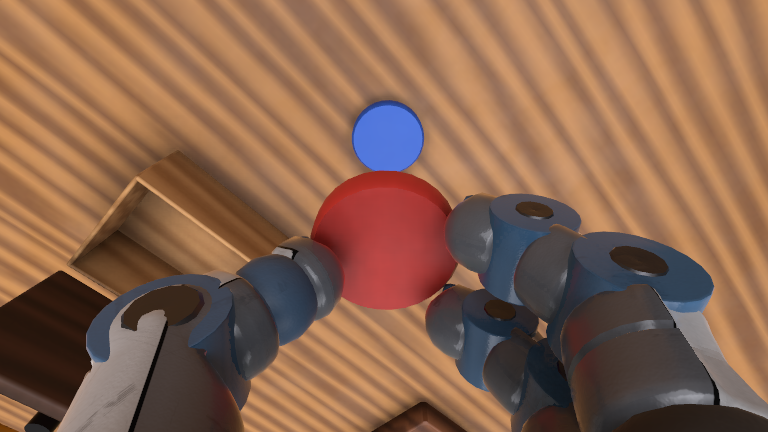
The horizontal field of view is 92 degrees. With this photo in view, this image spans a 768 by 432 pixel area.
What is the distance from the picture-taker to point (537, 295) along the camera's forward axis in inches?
3.11

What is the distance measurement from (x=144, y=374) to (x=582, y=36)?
26.4 centimetres

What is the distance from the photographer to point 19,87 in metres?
0.24

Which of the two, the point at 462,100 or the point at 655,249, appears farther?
the point at 462,100

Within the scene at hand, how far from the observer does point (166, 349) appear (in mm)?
65

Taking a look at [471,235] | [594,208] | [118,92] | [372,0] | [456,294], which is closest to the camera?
[471,235]

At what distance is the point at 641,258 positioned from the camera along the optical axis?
71mm

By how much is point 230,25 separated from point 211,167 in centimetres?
9.4

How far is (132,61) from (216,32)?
0.189 ft

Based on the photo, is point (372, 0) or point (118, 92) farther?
point (118, 92)

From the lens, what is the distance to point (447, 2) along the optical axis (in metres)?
0.21

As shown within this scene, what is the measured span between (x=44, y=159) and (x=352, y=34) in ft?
0.76

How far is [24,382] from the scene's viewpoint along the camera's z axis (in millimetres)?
166

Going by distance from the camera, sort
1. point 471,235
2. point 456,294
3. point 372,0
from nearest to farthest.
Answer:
1. point 471,235
2. point 456,294
3. point 372,0

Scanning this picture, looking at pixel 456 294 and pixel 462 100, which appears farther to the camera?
pixel 462 100

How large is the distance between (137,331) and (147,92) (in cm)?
22.4

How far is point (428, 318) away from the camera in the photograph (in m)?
0.11

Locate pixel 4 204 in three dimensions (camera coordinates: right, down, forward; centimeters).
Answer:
(-28.2, -0.9, 27.4)

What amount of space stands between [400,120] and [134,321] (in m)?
0.19

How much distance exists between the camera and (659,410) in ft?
0.15

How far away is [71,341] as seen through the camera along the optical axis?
0.20 m

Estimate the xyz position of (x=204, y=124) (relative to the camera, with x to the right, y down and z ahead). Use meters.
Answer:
(-0.120, -0.061, 0.247)

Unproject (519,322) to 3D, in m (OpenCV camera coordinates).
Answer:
(0.037, 0.029, 0.101)
